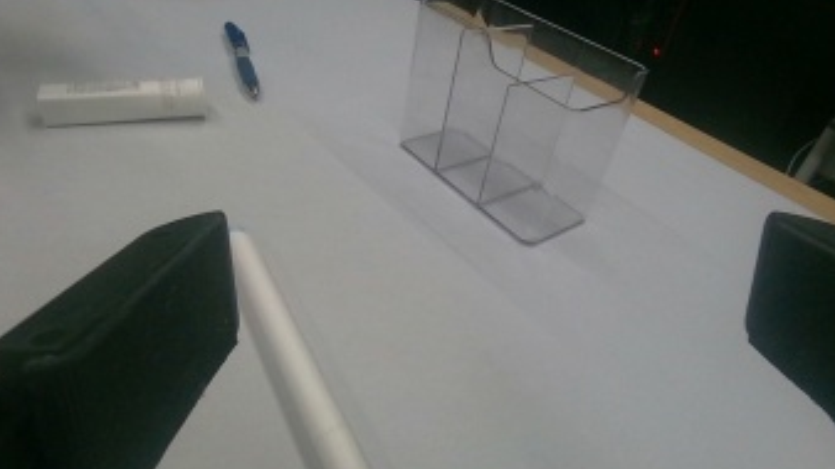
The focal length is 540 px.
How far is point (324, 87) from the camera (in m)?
0.429
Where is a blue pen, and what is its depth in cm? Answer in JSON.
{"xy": [238, 40], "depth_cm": 45.5}
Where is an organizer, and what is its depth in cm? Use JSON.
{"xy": [522, 97], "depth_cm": 27.3}
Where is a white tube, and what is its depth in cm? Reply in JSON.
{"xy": [263, 309], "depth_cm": 22.6}
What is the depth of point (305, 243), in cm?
27.3
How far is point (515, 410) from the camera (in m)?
0.212
